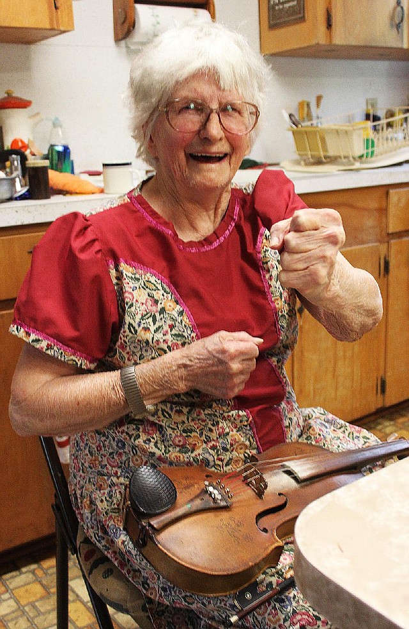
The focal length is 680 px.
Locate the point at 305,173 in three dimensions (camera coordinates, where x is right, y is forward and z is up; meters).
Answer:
(0.38, 2.57, 0.53)

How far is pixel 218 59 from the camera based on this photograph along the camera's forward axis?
1175 mm

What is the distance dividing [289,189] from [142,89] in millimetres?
354

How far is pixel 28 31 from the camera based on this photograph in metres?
2.17

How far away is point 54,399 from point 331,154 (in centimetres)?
196

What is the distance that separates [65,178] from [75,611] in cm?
127

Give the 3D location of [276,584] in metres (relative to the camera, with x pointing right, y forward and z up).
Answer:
(0.10, 0.98, -0.39)

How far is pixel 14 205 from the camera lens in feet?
5.89

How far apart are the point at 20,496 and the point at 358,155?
1.76 m

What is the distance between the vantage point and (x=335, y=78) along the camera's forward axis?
10.9ft

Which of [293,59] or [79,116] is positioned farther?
[293,59]

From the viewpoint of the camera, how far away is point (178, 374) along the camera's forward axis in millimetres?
1115

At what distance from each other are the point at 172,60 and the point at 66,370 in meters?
0.56

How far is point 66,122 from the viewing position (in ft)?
8.38

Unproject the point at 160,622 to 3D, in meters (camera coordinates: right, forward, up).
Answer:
(-0.07, 1.11, -0.50)

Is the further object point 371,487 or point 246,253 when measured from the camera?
point 246,253

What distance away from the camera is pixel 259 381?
4.17 feet

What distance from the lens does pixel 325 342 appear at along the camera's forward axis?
8.24ft

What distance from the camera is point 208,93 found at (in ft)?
3.95

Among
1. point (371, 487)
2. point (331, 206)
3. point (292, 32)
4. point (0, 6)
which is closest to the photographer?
point (371, 487)

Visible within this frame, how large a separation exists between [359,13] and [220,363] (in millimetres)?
2350

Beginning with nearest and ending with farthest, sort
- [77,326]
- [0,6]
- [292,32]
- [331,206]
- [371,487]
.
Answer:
[371,487]
[77,326]
[0,6]
[331,206]
[292,32]
